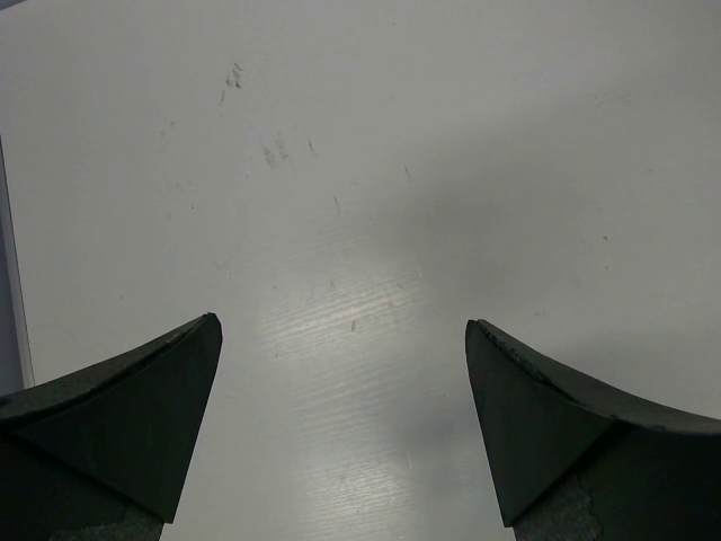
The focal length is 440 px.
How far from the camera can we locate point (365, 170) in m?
0.37

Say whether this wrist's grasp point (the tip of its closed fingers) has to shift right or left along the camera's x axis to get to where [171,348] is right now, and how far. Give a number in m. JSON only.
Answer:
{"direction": "left", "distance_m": 0.042}

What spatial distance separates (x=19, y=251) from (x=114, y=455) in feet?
1.41

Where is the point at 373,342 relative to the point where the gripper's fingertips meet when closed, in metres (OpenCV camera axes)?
(0.017, 0.037, 0.201)

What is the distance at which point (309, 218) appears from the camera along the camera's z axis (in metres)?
0.37

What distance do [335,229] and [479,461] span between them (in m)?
0.21

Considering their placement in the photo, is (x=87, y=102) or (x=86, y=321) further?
(x=87, y=102)

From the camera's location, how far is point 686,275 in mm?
322

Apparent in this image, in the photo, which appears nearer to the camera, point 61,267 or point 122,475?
point 122,475

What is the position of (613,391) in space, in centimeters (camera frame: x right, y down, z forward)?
(5.0, 2.3, 8.6)

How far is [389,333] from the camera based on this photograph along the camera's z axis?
1.145ft

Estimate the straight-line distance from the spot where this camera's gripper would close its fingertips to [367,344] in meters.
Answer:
0.20

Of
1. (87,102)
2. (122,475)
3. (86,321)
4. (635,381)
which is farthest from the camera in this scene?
(87,102)

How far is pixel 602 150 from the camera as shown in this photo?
34.5 centimetres

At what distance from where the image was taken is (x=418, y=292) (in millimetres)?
350

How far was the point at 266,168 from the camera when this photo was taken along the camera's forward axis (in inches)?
15.18

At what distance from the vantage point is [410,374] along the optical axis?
1.122ft

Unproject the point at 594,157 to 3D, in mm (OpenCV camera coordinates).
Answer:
(186, -92, 345)

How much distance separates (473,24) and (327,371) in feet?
1.05

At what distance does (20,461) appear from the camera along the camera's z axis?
0.208ft

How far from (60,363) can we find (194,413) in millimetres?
343

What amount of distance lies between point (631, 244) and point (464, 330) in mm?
142

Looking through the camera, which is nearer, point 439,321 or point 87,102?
point 439,321

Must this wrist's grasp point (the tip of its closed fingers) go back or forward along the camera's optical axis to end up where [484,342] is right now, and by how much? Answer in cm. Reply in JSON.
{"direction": "back", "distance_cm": 2.1}

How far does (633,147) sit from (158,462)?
38.2 centimetres

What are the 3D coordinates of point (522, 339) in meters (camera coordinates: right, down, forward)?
(0.124, 0.050, 0.333)

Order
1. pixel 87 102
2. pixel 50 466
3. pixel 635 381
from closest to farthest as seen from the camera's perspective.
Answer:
pixel 50 466 < pixel 635 381 < pixel 87 102
